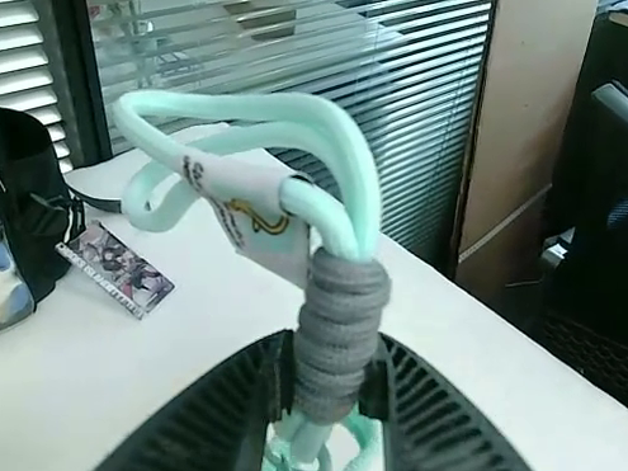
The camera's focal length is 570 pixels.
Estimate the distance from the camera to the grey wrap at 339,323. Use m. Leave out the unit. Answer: 0.117
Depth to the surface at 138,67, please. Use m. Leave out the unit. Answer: 0.711
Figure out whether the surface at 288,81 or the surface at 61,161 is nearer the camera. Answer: surface at 61,161
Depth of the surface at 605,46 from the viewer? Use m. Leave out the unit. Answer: 1.376
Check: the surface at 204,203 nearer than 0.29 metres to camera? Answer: No.
